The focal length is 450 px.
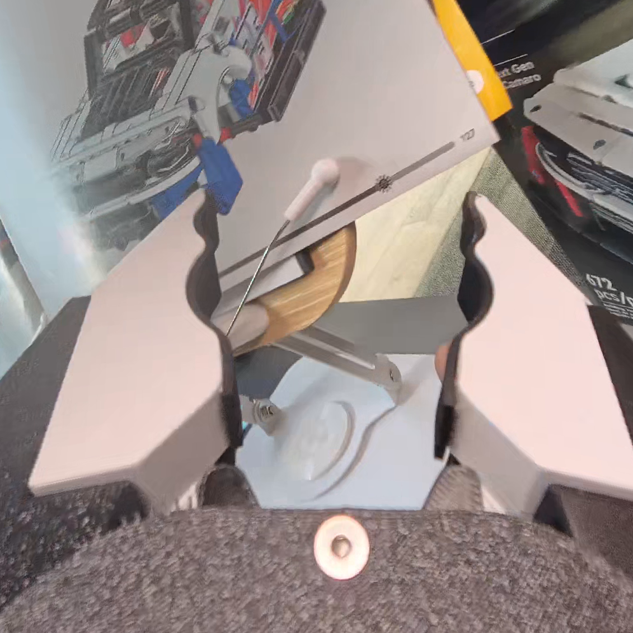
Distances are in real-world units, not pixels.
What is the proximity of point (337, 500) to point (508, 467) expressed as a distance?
27.4cm

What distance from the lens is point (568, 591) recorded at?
5.1 cm

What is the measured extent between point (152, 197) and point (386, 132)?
10.6cm

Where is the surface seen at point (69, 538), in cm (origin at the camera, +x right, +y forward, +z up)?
(-2.9, 6.2, -2.5)

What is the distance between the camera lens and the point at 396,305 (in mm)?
434

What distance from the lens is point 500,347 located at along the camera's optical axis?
7.9 cm

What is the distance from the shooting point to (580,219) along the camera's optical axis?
0.666ft

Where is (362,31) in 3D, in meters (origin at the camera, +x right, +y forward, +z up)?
(0.016, 0.140, 0.099)

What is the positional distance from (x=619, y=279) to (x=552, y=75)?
0.123 m

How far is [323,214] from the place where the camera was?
0.168 m

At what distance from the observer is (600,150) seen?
0.158m

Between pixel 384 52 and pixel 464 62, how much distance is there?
2.7 centimetres

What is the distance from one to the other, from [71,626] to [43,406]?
0.033 m

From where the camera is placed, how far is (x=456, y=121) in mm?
138

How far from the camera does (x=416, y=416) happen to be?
12.72 inches

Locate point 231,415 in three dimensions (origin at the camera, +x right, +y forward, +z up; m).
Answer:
(-0.013, 0.079, -0.015)

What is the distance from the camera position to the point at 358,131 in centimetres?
15.2
